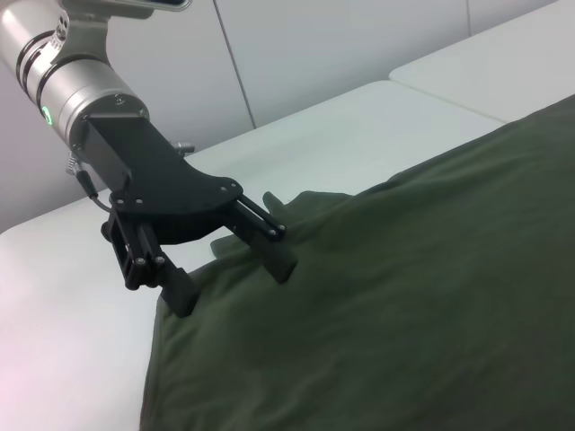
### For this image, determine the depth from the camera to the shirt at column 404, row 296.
412 mm

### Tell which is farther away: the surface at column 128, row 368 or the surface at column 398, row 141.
the surface at column 398, row 141

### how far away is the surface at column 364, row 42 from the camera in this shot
838 mm

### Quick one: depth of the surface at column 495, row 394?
326 mm

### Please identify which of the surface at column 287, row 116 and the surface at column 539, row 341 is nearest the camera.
the surface at column 539, row 341

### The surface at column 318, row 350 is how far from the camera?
391 mm

